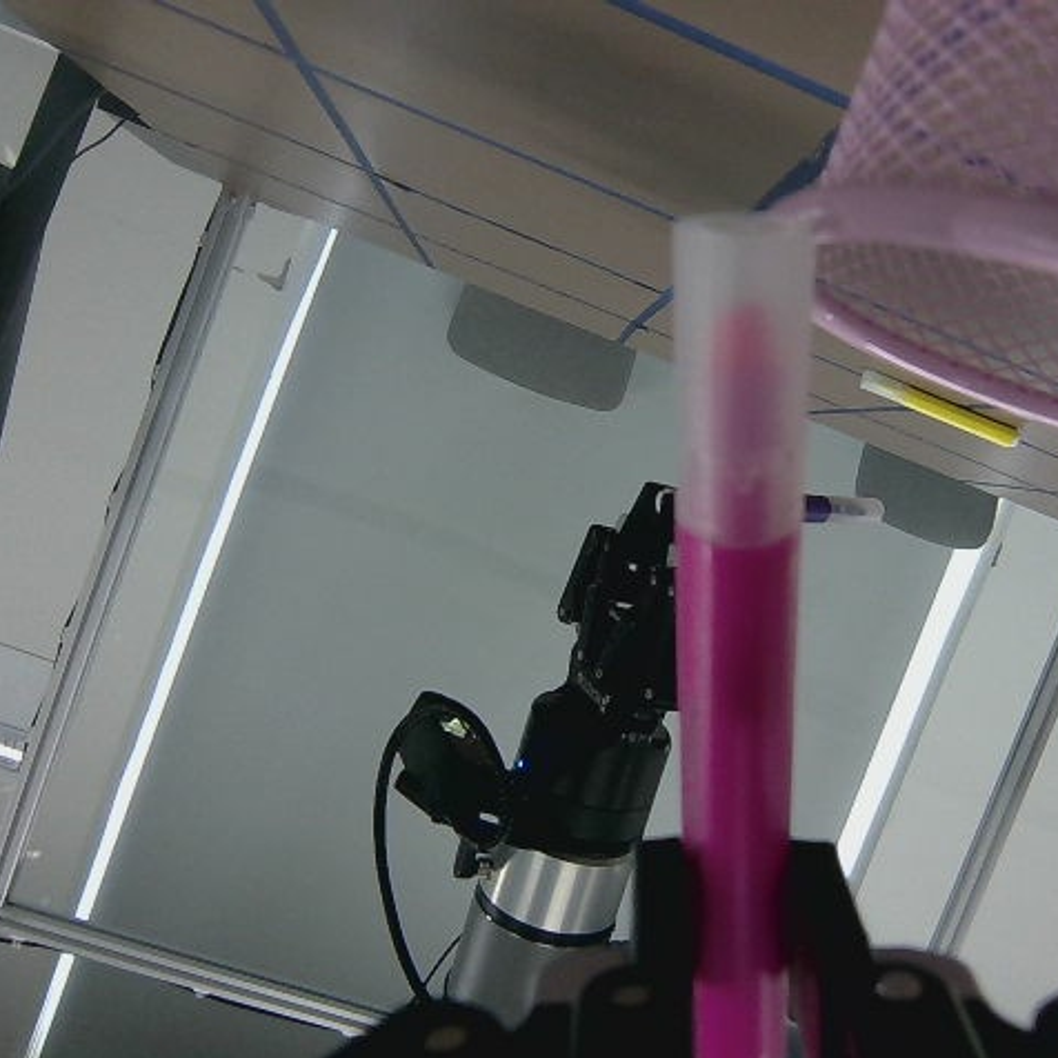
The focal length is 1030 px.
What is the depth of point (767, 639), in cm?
13.1
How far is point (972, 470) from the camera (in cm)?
120.2
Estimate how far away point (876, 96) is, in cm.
16.7
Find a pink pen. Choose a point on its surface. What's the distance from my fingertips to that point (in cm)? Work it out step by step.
Where the fingertips would meet: at (736, 905), depth ≈ 16.0 cm
Pink pen: at (741, 265), depth ≈ 11.7 cm
Ahead = object depth - fingertip depth = 11.7 - 16.0 = -4.3 cm
Right of the fingertips ≈ -0.3 cm
Down from the fingertips ≈ -8.8 cm
Distance = √(ahead² + right² + down²) = √((-4.3)² + (-0.3)² + (-8.8)²) = 9.8 cm
